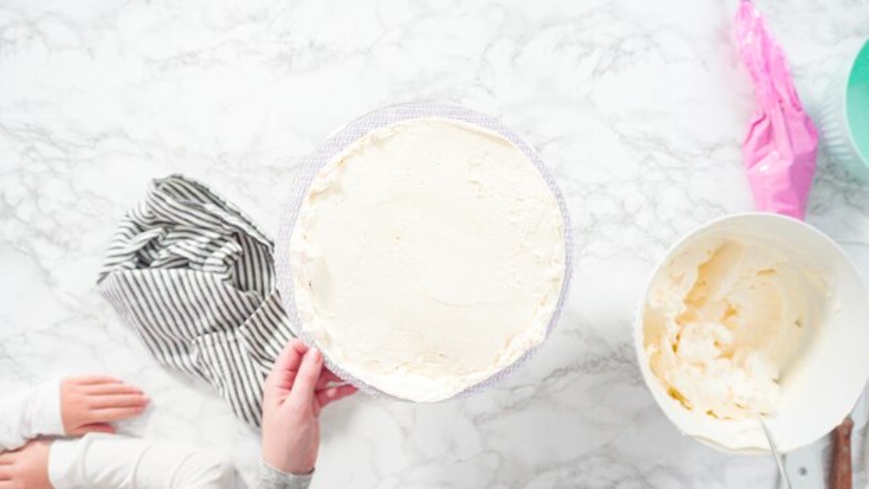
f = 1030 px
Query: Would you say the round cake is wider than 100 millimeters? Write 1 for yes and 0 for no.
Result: 1
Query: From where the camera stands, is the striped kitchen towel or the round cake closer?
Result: the round cake
